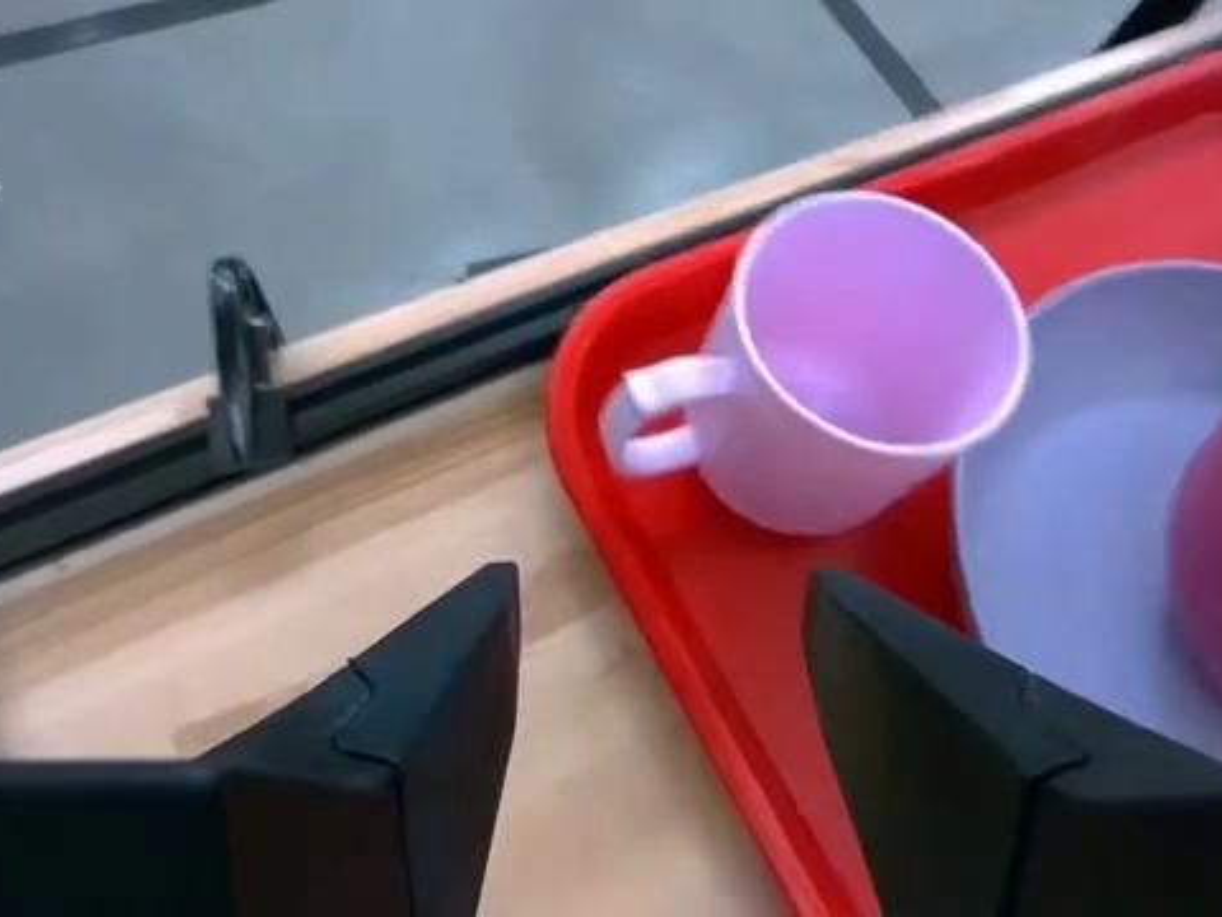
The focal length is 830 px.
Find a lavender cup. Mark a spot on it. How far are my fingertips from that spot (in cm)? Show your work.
Where the fingertips would meet: at (674, 611), depth ≈ 11.0 cm
Lavender cup: at (846, 357), depth ≈ 30.5 cm
Ahead = object depth - fingertip depth = 30.5 - 11.0 = 19.5 cm
Right of the fingertips ≈ 8.2 cm
Down from the fingertips ≈ -5.9 cm
Total distance = sqrt(ahead^2 + right^2 + down^2) = sqrt(19.5^2 + 8.2^2 + (-5.9)^2) = 22.0 cm
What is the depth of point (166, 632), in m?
0.271
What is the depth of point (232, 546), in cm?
28.4
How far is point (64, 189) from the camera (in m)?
1.330
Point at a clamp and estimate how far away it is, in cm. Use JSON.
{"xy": [245, 345], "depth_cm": 27.2}
